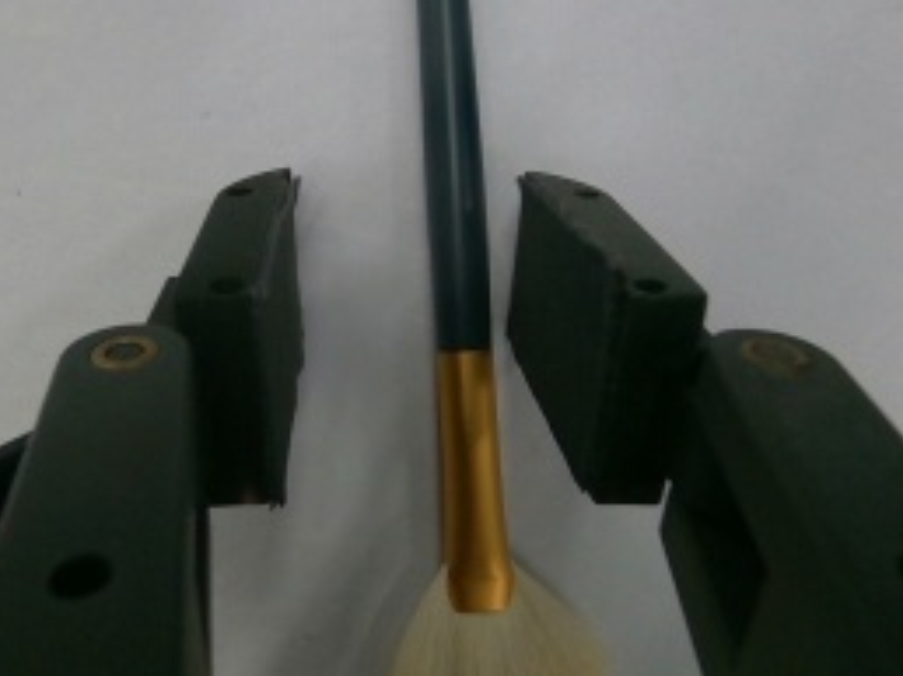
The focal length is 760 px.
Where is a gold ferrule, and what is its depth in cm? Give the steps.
Position in the image: (474, 527)
Opposite edges: (461, 351), (483, 609)
Size in the image = sqrt((483 - 461)^2 + (609 - 351)^2) = 259 px
Actual size ≈ 3.6 cm
Depth = focal length * actual size / size in the image = 760 * 3.6 / 259 = 10.6 cm
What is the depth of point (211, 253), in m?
0.081
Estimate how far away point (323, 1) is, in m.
0.110
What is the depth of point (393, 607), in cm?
10.9
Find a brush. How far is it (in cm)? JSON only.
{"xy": [502, 663], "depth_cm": 10.7}
